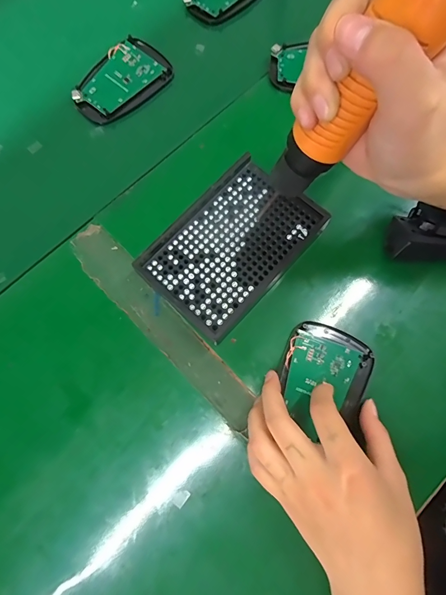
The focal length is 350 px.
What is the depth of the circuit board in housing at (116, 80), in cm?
33.8
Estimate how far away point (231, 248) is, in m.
0.274
